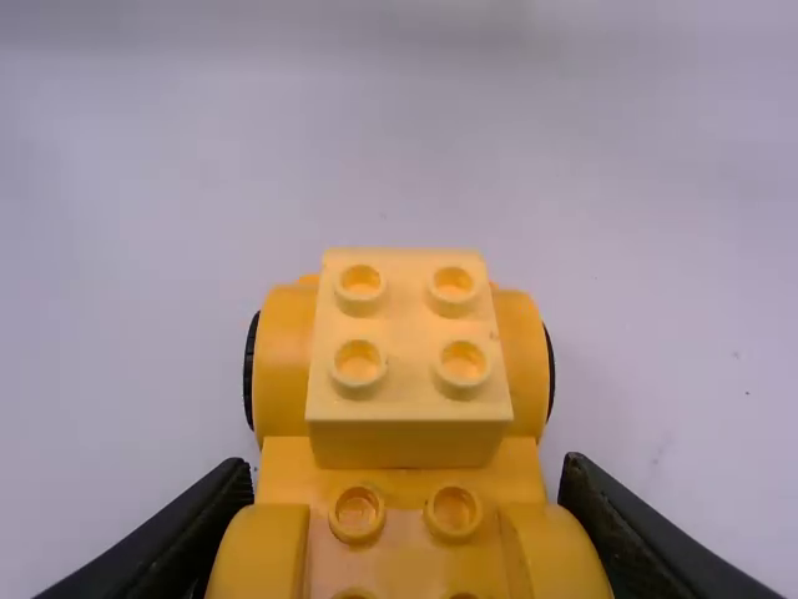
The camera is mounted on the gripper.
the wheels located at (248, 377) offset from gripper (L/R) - Left 2.9 cm.
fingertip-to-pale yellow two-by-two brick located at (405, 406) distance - 3.1 cm.
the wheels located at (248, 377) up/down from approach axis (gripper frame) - Up 2.1 cm.
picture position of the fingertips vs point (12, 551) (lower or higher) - Higher.
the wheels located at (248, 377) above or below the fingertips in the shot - Above.
